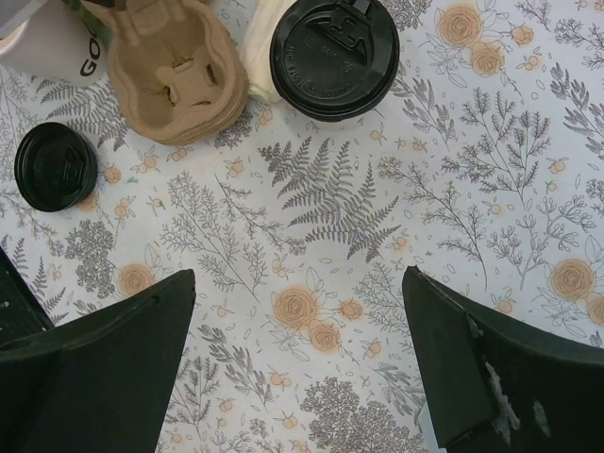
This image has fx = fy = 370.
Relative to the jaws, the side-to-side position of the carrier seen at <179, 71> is 11.4cm to the left.
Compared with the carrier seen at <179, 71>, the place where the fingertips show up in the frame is lower.
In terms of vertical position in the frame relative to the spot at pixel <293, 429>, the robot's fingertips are further up.
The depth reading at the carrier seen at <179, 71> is 34.2cm.
